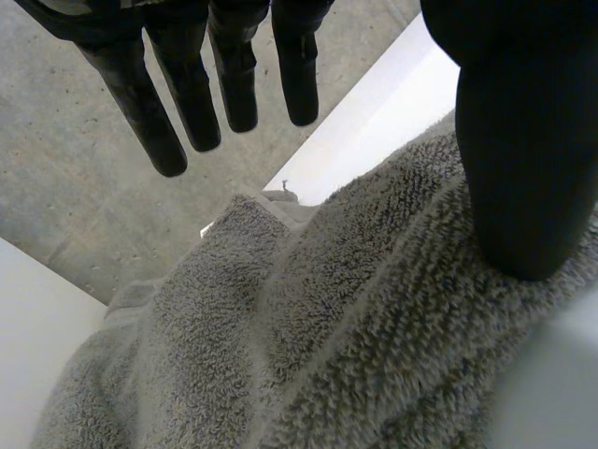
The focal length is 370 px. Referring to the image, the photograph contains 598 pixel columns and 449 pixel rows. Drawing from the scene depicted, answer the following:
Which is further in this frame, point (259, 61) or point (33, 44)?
point (259, 61)

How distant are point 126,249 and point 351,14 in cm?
43.9

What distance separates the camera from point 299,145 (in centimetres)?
51.2

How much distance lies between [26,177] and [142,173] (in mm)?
122

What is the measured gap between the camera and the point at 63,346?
1.029 feet

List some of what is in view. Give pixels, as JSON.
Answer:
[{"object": "towel", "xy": [307, 338]}]

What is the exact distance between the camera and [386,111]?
333 mm

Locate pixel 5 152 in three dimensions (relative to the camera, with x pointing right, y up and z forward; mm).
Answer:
(-325, 82, 401)

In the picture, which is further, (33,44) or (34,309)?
(33,44)

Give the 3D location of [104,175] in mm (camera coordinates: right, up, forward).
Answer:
(-234, 63, 437)

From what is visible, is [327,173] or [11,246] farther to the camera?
[11,246]

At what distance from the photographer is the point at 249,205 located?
0.816ft

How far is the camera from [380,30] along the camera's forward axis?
528mm

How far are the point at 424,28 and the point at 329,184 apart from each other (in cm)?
27.8

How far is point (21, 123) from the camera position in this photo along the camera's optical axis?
40.2 centimetres

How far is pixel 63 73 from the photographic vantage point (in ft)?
1.337

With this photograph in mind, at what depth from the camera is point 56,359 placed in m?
0.294

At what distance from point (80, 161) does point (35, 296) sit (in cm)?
16.1
